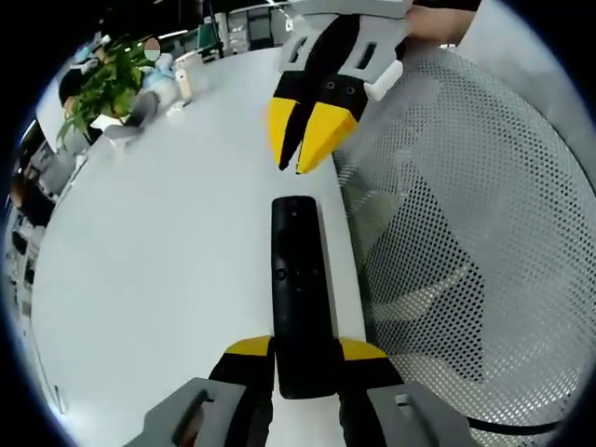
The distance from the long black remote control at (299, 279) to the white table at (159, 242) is 16 cm.
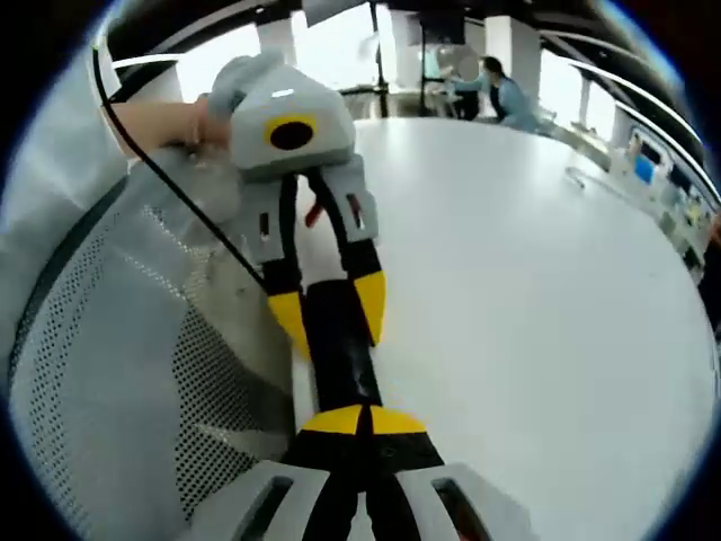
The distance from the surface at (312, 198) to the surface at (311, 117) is 21 cm.
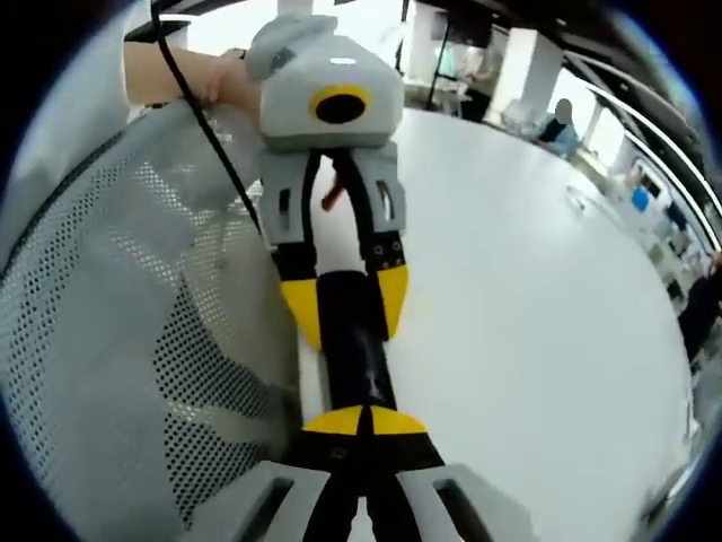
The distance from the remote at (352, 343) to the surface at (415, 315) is 6 cm.
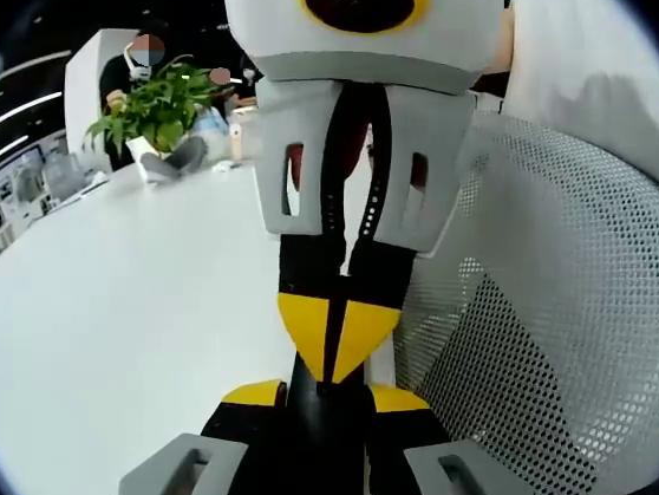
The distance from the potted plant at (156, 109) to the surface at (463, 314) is 70 cm.
